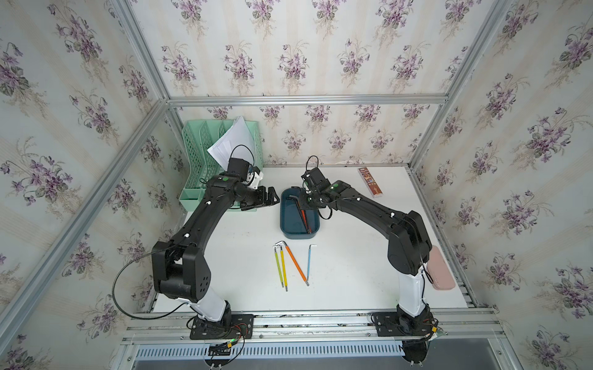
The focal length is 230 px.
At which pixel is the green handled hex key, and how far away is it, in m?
(274, 248), 0.926 m
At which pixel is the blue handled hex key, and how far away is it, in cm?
(309, 250), 92.2 cm
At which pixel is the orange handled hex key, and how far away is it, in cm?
(288, 249), 92.1 cm
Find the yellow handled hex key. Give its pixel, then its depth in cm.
(283, 262), 88.7 cm
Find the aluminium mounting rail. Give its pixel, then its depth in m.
(294, 328), 0.759 m
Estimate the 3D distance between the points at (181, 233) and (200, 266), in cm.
8.0
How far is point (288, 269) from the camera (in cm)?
87.8
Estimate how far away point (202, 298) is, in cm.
47.9
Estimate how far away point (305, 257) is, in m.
0.903
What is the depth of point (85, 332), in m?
0.611
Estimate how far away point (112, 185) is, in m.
0.656
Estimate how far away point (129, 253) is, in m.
0.771
